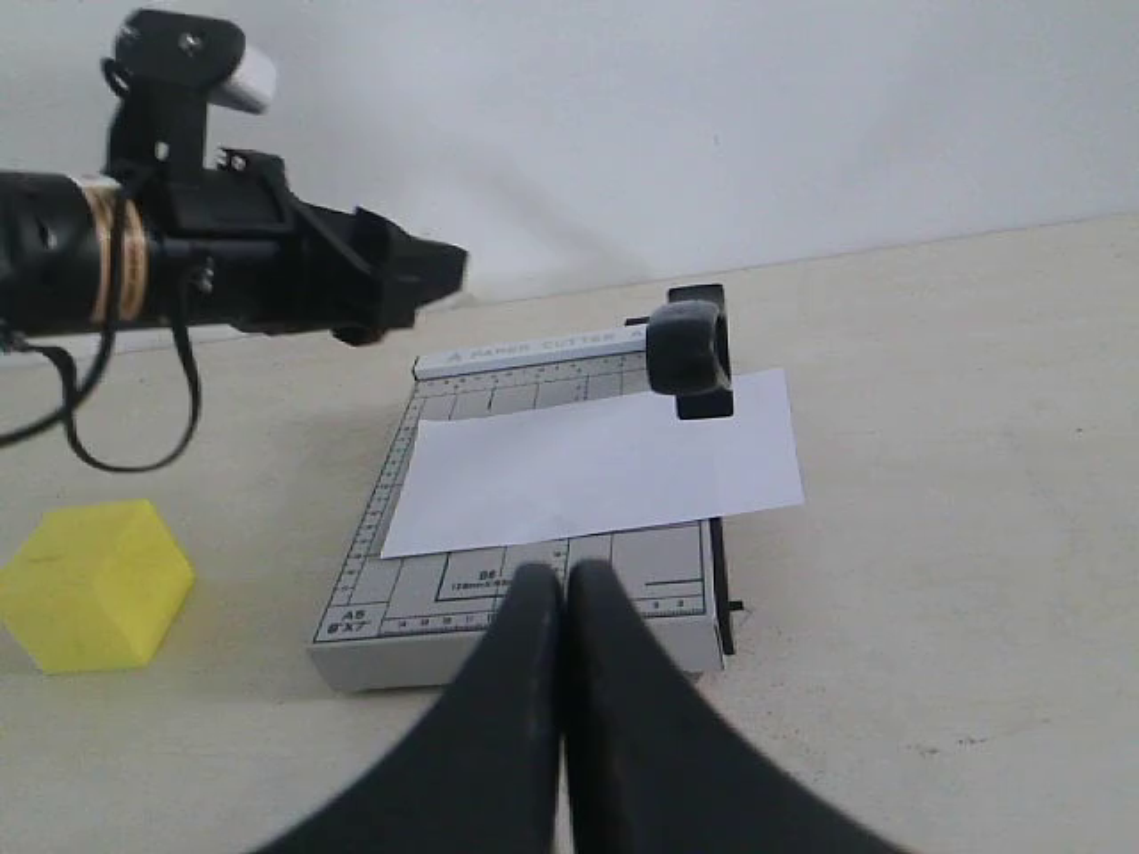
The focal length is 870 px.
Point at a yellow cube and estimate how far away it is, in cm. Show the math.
Location: (93, 591)
Opposite edges: (88, 507), (103, 670)
Apparent size = √((103 − 88)² + (670 − 507)²) = 164 px
Real size ≈ 8.5 cm
Distance from the camera = focal length × real size / apparent size = 870 × 8.5 / 164 = 45.1 cm
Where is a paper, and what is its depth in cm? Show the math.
Location: (614, 463)
Opposite edges: (401, 494), (792, 436)
Apparent size = √((792 − 401)² + (494 − 436)²) = 395 px
Real size ≈ 20.4 cm
Distance from the camera = focal length × real size / apparent size = 870 × 20.4 / 395 = 44.9 cm
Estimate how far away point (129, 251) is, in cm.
32.6
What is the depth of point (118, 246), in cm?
32.3
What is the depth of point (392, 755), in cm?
7.3
